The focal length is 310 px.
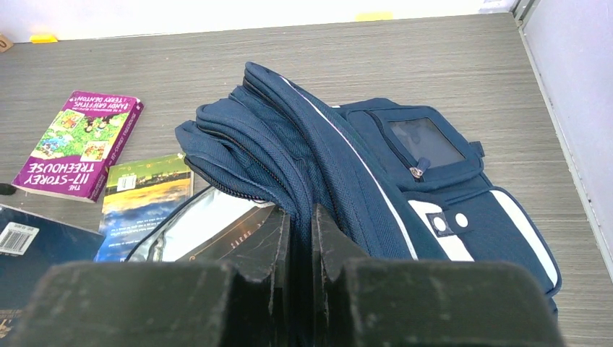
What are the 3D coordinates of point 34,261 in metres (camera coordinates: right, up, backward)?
(-0.316, -0.100, -0.357)

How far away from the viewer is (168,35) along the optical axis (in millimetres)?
665

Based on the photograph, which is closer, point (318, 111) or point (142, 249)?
point (318, 111)

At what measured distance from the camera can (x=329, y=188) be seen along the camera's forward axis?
0.148 meters

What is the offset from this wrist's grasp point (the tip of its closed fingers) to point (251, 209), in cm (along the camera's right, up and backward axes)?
(-7.4, -3.0, -27.5)

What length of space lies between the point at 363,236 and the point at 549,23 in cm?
62.3

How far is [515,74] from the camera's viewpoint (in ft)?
1.731

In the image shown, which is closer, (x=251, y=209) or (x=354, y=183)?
(x=354, y=183)

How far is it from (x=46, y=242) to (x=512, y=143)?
0.646m

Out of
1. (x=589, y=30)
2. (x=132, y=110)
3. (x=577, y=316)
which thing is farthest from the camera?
(x=132, y=110)

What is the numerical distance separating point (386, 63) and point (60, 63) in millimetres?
682

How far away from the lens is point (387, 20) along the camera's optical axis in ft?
2.018

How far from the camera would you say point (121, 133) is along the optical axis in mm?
538

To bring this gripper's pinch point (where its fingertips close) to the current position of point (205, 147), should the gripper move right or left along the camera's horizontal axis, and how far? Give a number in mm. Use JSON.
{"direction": "left", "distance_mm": 50}

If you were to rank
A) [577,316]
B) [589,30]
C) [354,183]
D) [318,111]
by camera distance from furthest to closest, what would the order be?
1. [589,30]
2. [577,316]
3. [318,111]
4. [354,183]

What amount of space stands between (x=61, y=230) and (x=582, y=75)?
2.472 feet

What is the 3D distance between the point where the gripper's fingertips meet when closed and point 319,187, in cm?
1.3

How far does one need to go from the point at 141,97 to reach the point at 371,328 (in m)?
0.669

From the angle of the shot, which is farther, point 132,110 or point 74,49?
point 74,49

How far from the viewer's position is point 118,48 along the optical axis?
2.181 feet

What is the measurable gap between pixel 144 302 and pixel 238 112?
0.159 m

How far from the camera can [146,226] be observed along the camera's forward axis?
463 mm

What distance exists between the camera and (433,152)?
471mm

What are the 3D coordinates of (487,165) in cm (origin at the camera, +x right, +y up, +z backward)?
(26.5, 1.3, -46.0)

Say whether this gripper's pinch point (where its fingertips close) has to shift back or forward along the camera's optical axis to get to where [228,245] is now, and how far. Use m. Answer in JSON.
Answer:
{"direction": "forward", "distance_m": 0.253}

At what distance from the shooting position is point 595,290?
37.5 cm

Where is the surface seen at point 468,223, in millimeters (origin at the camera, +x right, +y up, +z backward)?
(210, -65, -410)
